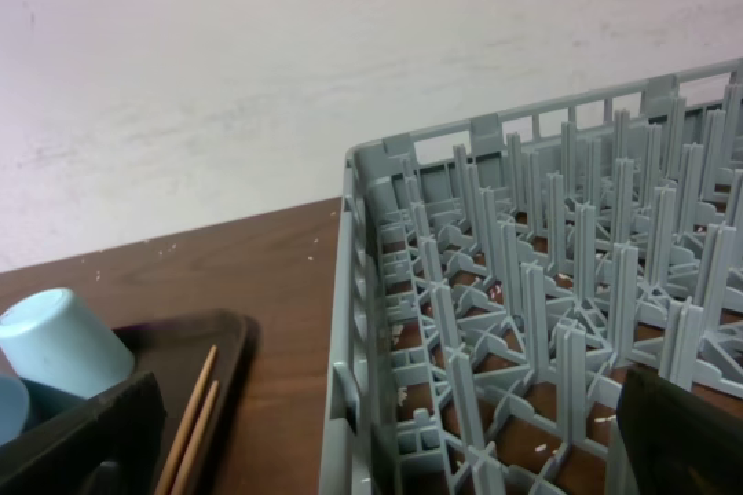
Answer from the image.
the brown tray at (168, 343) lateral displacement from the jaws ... 207 mm left
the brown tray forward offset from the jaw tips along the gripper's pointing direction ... 260 mm
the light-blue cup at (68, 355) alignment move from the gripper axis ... 252 mm left, then 148 mm down
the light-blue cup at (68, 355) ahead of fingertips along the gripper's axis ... 202 mm
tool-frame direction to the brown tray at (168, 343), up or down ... down
